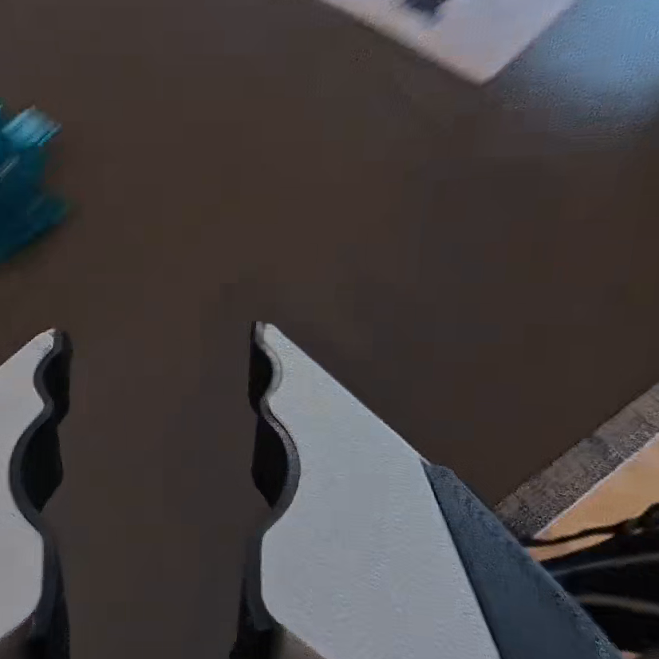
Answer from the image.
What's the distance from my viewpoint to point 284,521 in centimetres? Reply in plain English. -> Close to 8.3cm.
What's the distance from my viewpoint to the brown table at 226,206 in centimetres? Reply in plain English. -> Close to 27.7cm.
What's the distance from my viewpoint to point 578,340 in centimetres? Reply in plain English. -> Close to 28.0cm.
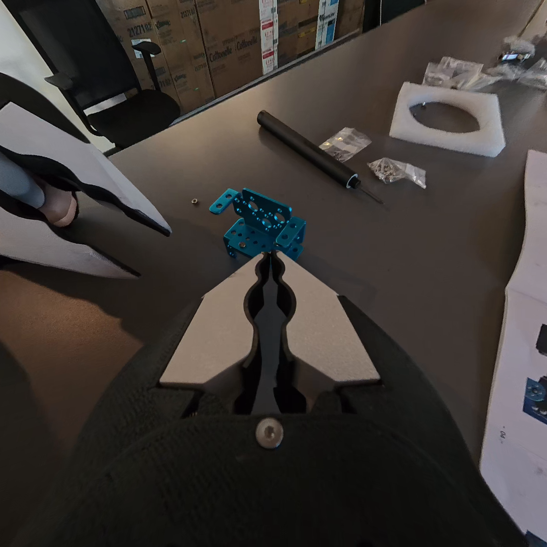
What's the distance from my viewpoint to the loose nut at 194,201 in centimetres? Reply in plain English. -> Close to 23.0cm.
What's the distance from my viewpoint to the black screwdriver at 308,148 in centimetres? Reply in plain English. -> Close to 24.7cm.
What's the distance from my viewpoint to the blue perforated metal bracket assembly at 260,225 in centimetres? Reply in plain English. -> Close to 16.9cm.
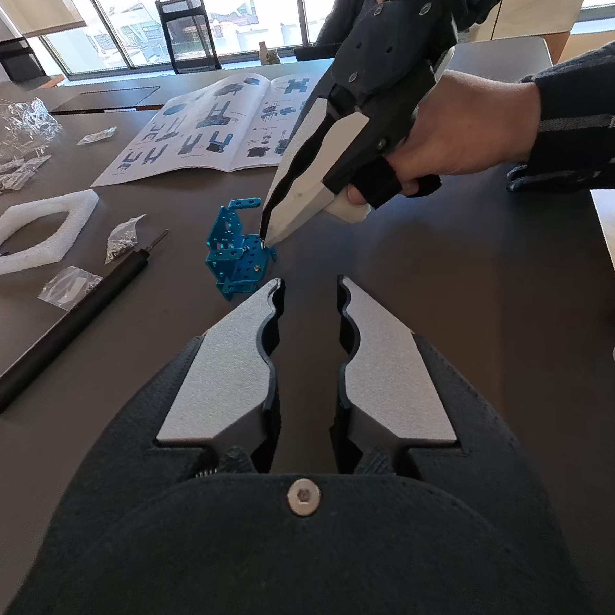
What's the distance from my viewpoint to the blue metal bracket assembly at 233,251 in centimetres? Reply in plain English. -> Close to 16.7cm.
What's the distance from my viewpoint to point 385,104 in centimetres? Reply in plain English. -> Close to 14.2cm.
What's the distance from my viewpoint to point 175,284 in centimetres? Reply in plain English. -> Close to 24.4cm.
